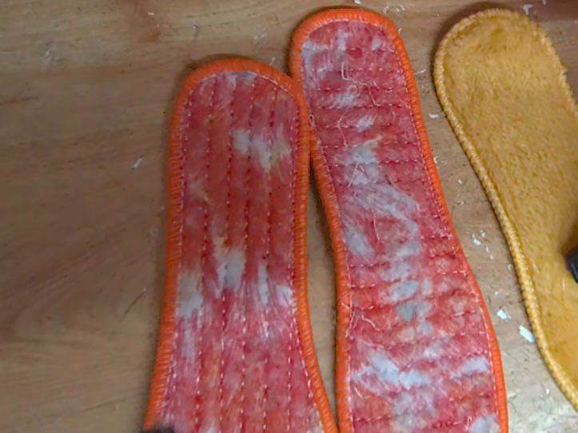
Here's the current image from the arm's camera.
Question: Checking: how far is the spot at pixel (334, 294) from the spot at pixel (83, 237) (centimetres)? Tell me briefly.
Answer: Best guess: 10.1 centimetres.

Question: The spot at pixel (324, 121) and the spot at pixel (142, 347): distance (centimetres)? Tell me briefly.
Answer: Roughly 11.2 centimetres.

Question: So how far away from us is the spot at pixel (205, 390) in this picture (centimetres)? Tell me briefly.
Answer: Looks like 23.7 centimetres.

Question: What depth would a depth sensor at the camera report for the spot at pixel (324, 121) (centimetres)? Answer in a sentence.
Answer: It's roughly 24.4 centimetres from the lens.

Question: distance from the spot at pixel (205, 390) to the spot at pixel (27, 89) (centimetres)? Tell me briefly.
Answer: 13.3 centimetres

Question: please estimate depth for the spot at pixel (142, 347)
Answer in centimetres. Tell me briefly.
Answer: Estimated at 24.3 centimetres.

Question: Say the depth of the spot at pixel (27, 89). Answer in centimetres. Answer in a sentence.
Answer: Its depth is about 24.7 centimetres.

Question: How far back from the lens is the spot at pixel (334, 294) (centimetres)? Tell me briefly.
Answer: Maybe 24.4 centimetres.

